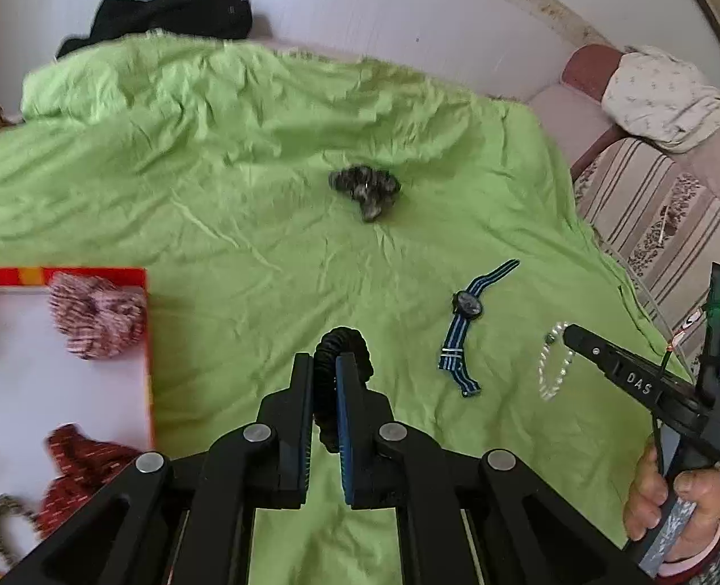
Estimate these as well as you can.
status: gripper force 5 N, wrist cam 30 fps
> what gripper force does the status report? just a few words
5 N
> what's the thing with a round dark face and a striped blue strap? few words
a wristwatch
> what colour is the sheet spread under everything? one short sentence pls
The sheet is bright green.
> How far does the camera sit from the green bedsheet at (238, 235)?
37.7 cm
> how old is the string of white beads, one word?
Can't tell from a photo.
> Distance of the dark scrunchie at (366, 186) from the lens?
45.7 cm
